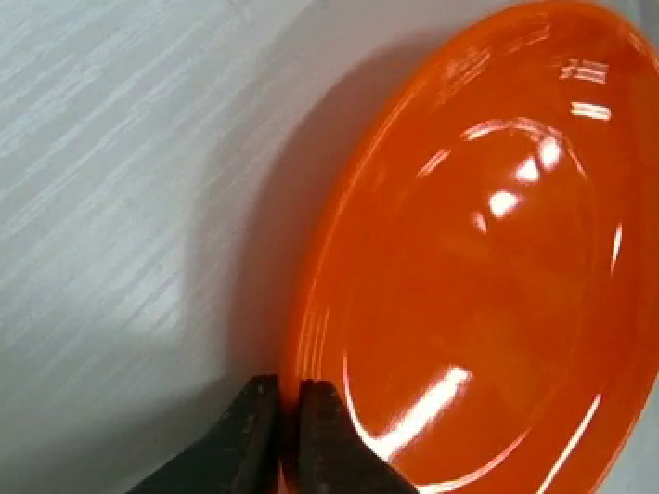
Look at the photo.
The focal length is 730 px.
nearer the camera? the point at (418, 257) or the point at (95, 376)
point at (95, 376)
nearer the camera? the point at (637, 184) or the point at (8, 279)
point at (8, 279)
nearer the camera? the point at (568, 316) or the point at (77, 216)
point at (77, 216)
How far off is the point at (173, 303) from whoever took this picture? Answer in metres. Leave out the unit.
0.130
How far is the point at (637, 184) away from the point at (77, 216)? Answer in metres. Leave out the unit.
0.165
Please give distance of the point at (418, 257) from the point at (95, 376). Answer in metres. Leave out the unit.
0.080
